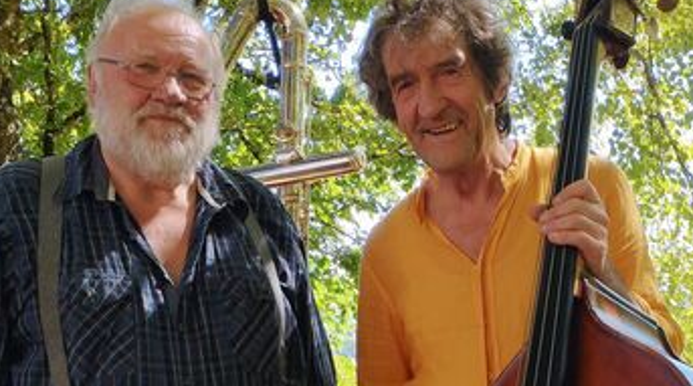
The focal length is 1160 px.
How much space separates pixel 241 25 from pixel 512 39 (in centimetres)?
69

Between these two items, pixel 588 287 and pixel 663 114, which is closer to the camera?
pixel 588 287

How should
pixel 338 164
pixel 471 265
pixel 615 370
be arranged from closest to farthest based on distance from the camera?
pixel 615 370
pixel 471 265
pixel 338 164

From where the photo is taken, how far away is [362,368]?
1.84m

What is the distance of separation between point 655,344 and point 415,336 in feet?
1.60

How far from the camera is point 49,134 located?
717 cm

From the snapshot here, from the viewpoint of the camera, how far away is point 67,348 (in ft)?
5.66

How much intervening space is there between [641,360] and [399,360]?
1.87 feet

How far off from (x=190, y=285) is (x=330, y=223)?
6858mm

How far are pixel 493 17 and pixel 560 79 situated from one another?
5.16 m

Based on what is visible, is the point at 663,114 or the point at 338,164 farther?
the point at 663,114

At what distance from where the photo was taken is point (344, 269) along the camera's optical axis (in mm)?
8555

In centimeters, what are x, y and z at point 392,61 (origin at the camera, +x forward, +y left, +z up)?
(181, -7, 20)

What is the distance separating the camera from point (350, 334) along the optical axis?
31.5ft

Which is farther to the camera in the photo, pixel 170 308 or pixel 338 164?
pixel 338 164

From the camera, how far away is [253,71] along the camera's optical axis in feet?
25.5

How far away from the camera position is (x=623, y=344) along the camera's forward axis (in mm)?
1359

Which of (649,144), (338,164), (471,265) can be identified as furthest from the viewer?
(649,144)

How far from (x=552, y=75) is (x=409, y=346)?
5258 mm

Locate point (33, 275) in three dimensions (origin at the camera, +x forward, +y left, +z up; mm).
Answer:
(1768, 458, -123)

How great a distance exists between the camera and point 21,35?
22.0 feet

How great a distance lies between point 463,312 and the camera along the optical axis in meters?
1.74

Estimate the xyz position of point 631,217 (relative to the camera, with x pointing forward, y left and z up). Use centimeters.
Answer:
(170, -42, -4)
